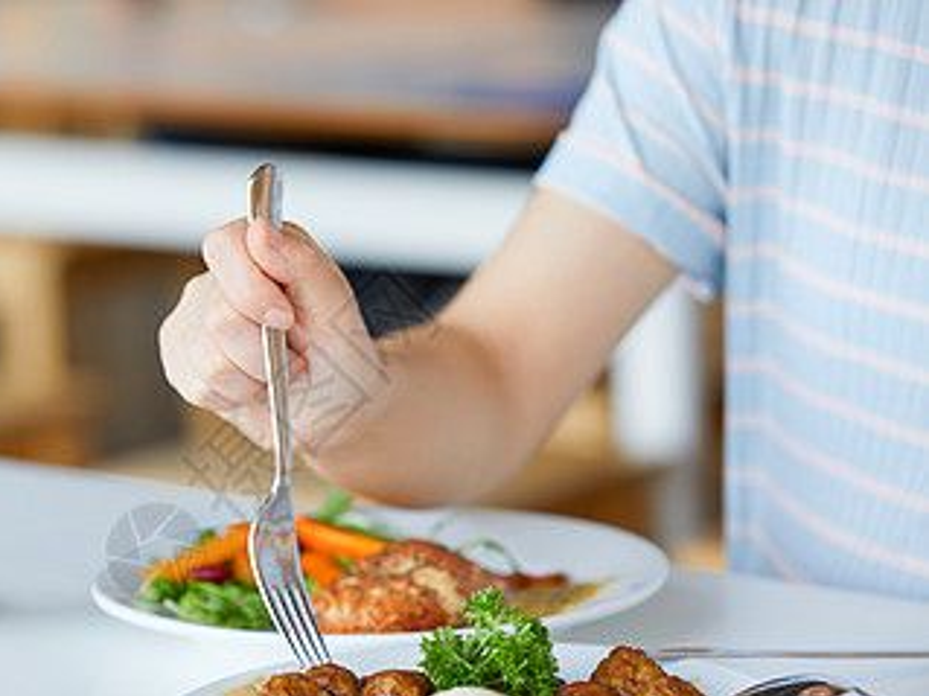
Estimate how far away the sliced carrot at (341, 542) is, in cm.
131.6
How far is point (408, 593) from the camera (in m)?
1.21
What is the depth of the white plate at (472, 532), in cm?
129.2
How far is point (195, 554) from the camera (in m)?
1.26
